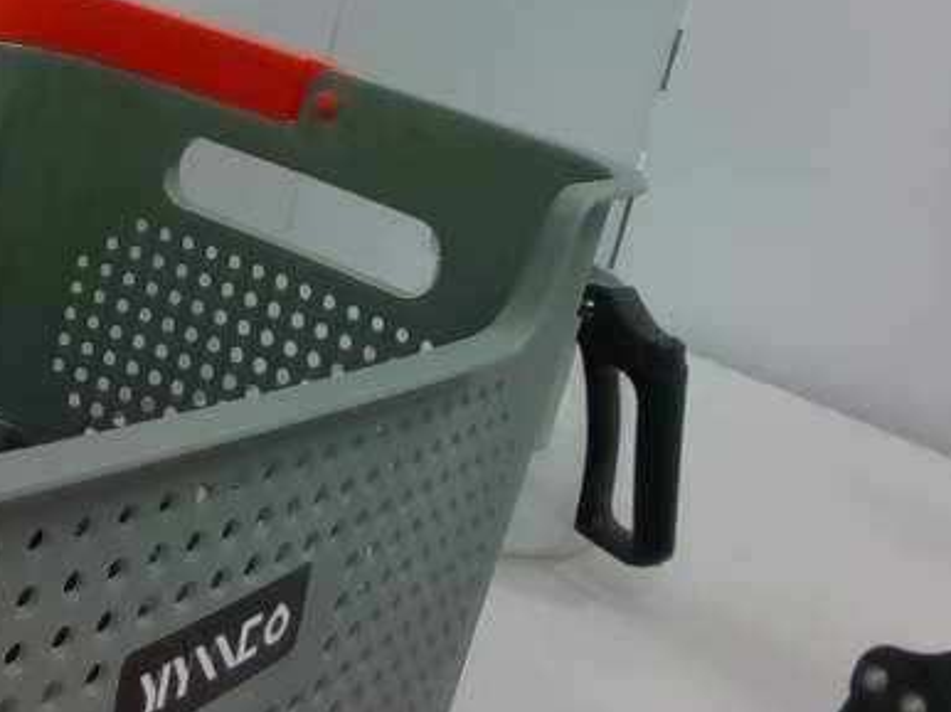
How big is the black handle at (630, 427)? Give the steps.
Physical span ≈ 10.9 cm
Edges: (627, 562), (634, 291)
Span in the image = √((634 − 627)² + (562 − 291)²) = 271 px
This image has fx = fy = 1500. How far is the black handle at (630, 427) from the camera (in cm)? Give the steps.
Depth = focal length × physical span ÷ span in the image = 1500 × 10.9 ÷ 271 = 60.3 cm
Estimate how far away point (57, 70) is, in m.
0.536
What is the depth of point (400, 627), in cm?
37.1
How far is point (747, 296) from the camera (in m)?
1.002
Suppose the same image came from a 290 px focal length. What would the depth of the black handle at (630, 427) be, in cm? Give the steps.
Depth = focal length × physical span ÷ span in the image = 290 × 10.9 ÷ 271 = 11.7 cm
